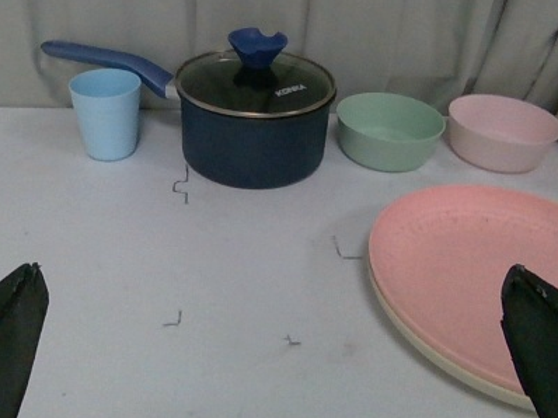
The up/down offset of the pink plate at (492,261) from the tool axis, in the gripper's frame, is 24.9 cm down.
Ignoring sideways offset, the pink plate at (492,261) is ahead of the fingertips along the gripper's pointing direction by 28.5 cm.
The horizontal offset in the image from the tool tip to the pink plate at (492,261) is 23.1 cm to the right.
